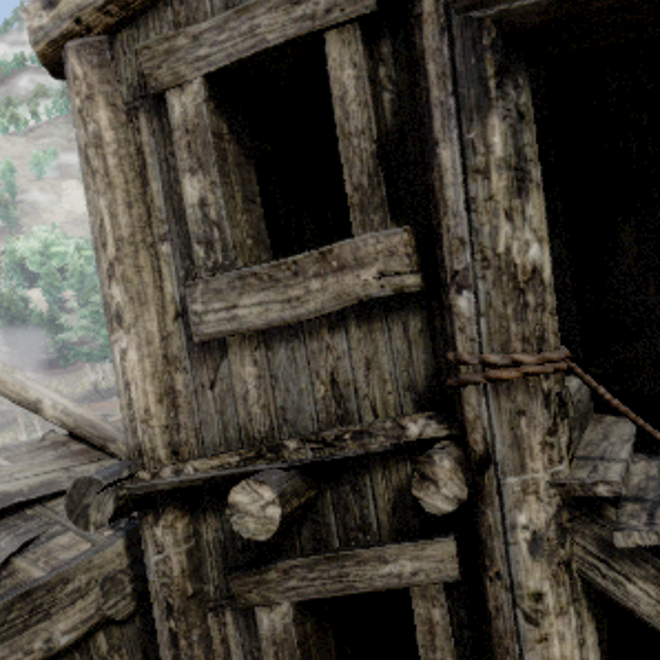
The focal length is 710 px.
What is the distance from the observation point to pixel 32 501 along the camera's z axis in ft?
30.9

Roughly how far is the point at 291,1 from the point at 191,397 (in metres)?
2.12

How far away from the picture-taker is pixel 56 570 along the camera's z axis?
8468 millimetres

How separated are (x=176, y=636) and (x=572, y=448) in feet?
8.55

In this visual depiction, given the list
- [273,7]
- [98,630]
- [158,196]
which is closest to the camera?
[273,7]

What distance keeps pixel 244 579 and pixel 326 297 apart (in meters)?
1.65

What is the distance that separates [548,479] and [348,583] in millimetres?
1304

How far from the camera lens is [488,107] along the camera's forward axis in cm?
321

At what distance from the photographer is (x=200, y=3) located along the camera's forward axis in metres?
4.09

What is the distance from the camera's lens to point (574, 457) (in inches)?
142

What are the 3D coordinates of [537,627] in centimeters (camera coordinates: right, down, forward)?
(100, 146, 318)

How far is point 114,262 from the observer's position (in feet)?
14.2

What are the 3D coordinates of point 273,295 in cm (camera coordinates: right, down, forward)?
(-26, -16, 394)

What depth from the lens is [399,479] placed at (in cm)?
376

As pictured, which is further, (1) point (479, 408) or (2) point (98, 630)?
(2) point (98, 630)

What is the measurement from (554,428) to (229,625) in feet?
7.66

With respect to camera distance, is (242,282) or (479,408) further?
(242,282)

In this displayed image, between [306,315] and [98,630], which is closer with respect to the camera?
[306,315]

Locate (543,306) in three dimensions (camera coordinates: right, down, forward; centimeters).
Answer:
(101, -11, 324)

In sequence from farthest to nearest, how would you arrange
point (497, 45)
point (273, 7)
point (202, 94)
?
point (202, 94) > point (273, 7) > point (497, 45)

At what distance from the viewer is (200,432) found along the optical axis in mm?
4247

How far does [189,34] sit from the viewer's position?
4.03 m

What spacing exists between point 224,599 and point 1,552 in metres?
5.13
